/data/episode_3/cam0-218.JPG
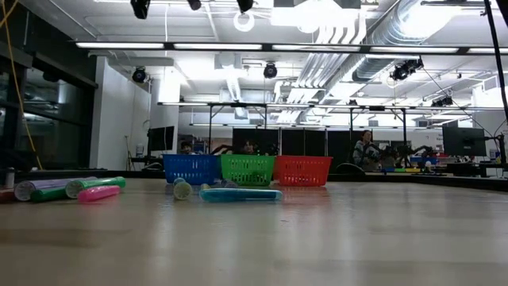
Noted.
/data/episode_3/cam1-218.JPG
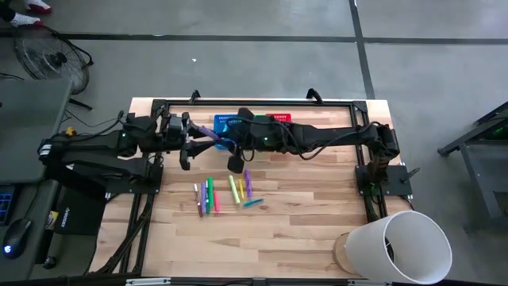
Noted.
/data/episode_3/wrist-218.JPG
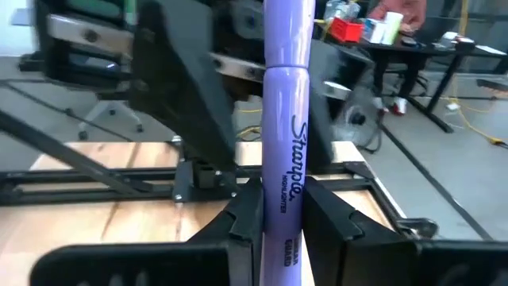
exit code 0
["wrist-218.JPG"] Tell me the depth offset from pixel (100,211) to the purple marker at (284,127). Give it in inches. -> -15.0
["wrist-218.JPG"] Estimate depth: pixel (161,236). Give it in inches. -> 17.4
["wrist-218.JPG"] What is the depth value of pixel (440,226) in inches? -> 64.9
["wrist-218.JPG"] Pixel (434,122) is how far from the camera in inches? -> 109.9
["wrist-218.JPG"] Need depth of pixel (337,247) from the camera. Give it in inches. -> 2.5
